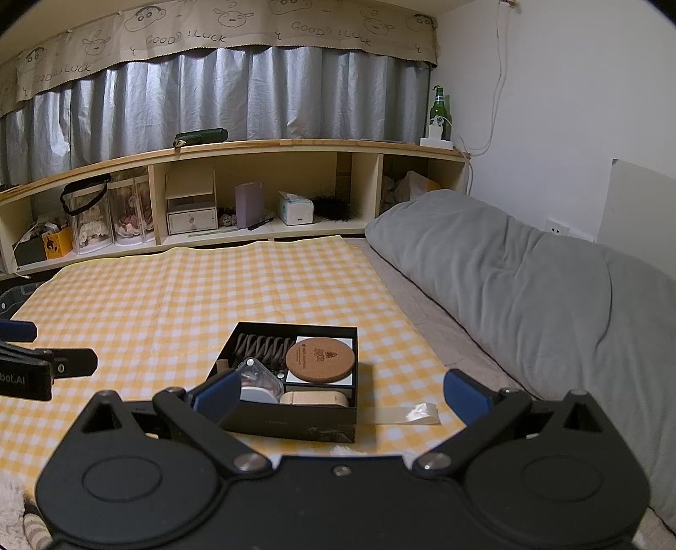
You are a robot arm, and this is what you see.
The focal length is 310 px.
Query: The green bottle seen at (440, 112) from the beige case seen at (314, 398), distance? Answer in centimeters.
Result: 112.1
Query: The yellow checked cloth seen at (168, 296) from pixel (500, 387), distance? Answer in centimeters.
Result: 71.6
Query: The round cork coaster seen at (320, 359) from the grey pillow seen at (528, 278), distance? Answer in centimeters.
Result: 45.2
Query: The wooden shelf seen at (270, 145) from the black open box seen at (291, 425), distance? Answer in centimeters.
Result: 74.4
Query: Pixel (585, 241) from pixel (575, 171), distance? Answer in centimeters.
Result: 23.4
